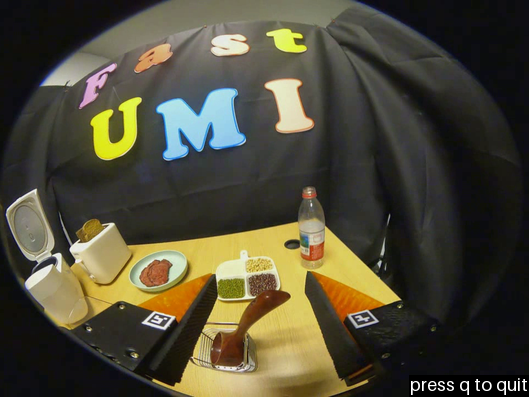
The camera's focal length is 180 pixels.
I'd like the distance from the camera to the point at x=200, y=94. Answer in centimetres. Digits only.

59.8

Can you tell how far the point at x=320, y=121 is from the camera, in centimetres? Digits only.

66.9

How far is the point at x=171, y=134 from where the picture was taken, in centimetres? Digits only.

62.5

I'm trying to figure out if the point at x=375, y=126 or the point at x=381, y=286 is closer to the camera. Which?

point at x=381, y=286

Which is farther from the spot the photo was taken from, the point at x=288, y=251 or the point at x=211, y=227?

point at x=211, y=227

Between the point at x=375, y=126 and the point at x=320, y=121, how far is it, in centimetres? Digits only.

24.3

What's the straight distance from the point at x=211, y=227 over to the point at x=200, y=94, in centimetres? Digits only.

66.2

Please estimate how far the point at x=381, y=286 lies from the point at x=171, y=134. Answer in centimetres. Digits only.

90.5

